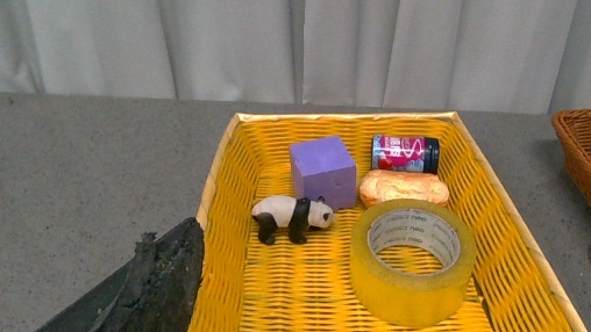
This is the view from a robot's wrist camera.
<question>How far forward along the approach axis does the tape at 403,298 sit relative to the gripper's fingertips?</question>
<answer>Roughly 18.3cm.</answer>
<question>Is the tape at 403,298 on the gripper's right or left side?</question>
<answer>That's right.</answer>
